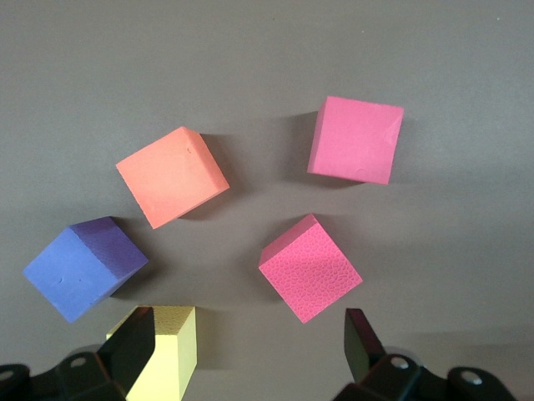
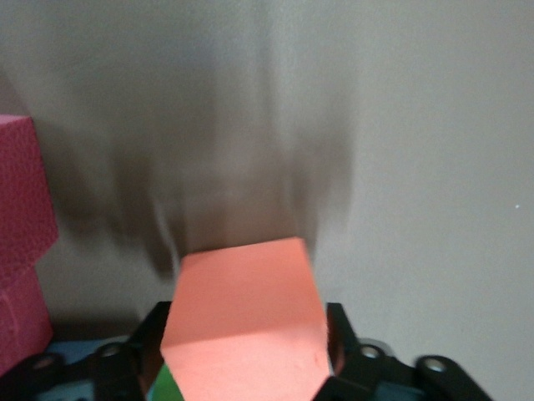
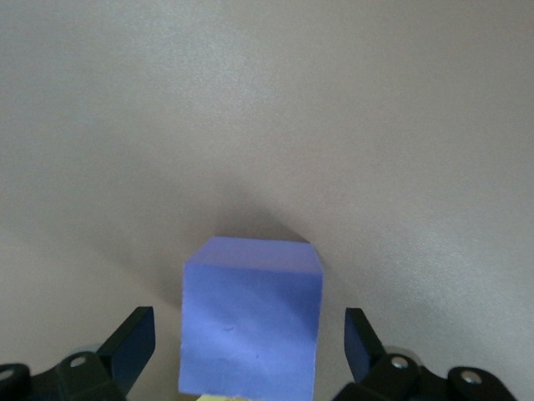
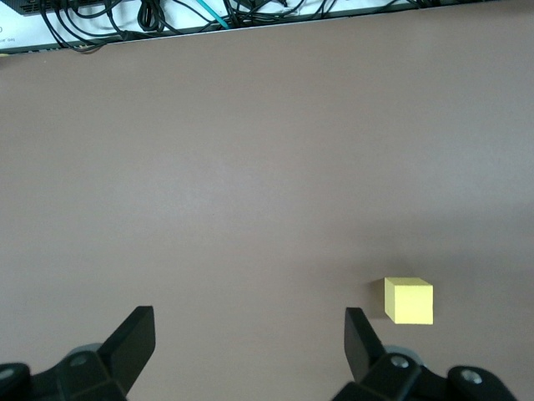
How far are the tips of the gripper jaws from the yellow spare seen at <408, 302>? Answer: around 0.438 metres
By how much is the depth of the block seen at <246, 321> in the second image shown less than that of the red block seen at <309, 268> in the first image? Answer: 0.138 metres
